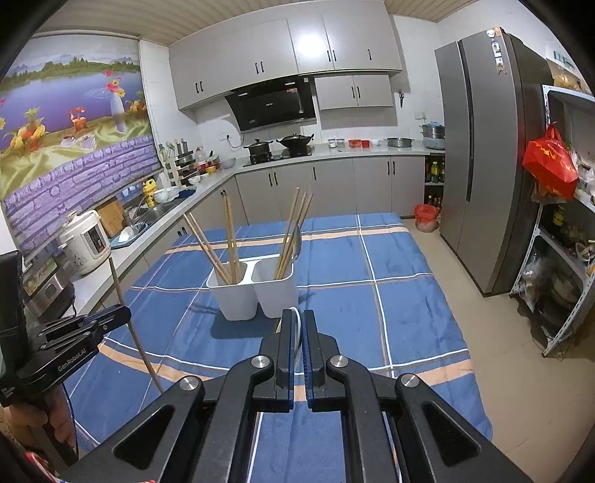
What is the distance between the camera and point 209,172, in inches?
Seen from the camera, point 209,172 lies at a depth of 92.1 inches.

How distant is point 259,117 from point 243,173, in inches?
The vector from point 243,173 to point 259,117 has a length of 28.2 inches.

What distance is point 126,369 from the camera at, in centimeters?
Point 126,369 sits 33.1 centimeters from the camera.

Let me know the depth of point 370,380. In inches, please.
In camera coordinates, point 370,380 has a depth of 2.7 inches.

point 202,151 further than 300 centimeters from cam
no

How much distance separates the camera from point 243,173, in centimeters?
From the viewpoint of this photo, point 243,173 is 217.9 centimeters away.

